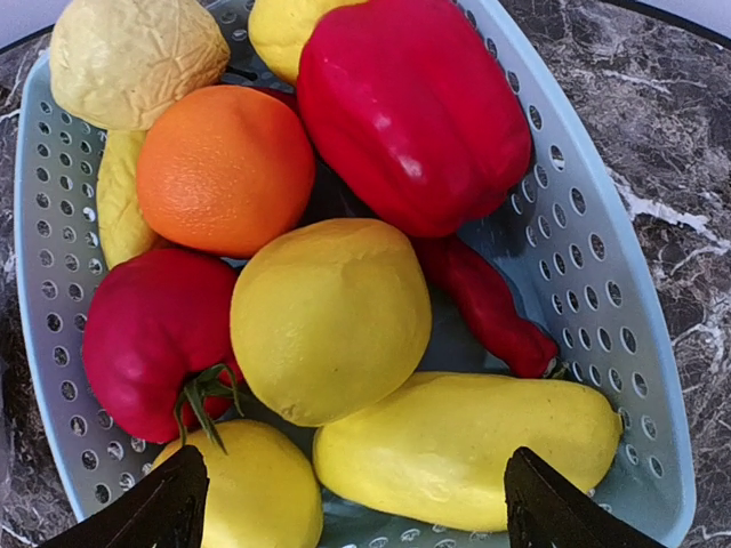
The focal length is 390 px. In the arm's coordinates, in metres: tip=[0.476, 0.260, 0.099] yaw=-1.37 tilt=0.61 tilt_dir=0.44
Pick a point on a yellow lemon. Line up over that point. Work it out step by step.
Yellow lemon: at (280, 23)
Spot straight below the gripper: (371, 441)
Gap right in the image ≈ -0.034 m
Gap up in the image ≈ 0.161 m
Image right, in the arm's axes = (cos(yaw), sin(yaw)) = (cos(-1.37), sin(-1.37)) = (0.199, -0.980)
Image up, in the arm's axes = (-sin(yaw), cos(yaw)) = (0.980, 0.199)
Move = gap right × image right + gap up × image up = -0.034 × (0.199, -0.980) + 0.161 × (0.980, 0.199) = (0.151, 0.065) m
New position = tip + move = (0.476, 0.260) + (0.151, 0.065) = (0.627, 0.325) m
Distance to move = √(0.151² + 0.065²) = 0.164 m
Lined up before moving (within 0.02 m)? 0.164 ≥ 0.02, so no
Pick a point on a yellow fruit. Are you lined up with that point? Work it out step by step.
Yellow fruit: at (331, 307)
Spot straight below the gripper: (371, 441)
Gap right in the image ≈ -0.008 m
Gap up in the image ≈ 0.045 m
Image right, in the arm's axes = (cos(yaw), sin(yaw)) = (cos(-1.37), sin(-1.37)) = (0.199, -0.980)
Image up, in the arm's axes = (-sin(yaw), cos(yaw)) = (0.980, 0.199)
Move = gap right × image right + gap up × image up = -0.008 × (0.199, -0.980) + 0.045 × (0.980, 0.199) = (0.043, 0.017) m
New position = tip + move = (0.476, 0.260) + (0.043, 0.017) = (0.519, 0.277) m
Distance to move = √(0.043² + 0.017²) = 0.046 m
Lined up (within 0.02 m)? 0.046 ≥ 0.02, so no
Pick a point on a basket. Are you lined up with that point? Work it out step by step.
Basket: at (562, 242)
Spot straight below the gripper: (371, 441)
Gap right in the image ≈ 0.068 m
Gap up in the image ≈ 0.067 m
Image right, in the arm's axes = (cos(yaw), sin(yaw)) = (cos(-1.37), sin(-1.37)) = (0.199, -0.980)
Image up, in the arm's axes = (-sin(yaw), cos(yaw)) = (0.980, 0.199)
Move = gap right × image right + gap up × image up = 0.068 × (0.199, -0.980) + 0.067 × (0.980, 0.199) = (0.079, -0.053) m
New position = tip + move = (0.476, 0.260) + (0.079, -0.053) = (0.555, 0.207) m
Distance to move = √(0.079² + (-0.053)²) = 0.095 m
Lined up (within 0.02 m)? 0.095 ≥ 0.02, so no
